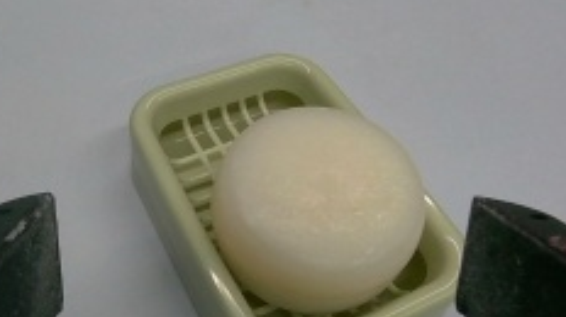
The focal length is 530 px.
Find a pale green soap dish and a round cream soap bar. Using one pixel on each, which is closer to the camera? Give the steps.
Pale green soap dish: pixel (171, 132), depth ≈ 21.4 cm
Round cream soap bar: pixel (318, 206), depth ≈ 15.6 cm
Compare the depths: 15.6 < 21.4
Closer: round cream soap bar
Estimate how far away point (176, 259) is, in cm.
19.3
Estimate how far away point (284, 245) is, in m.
0.153
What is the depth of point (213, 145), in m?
0.218
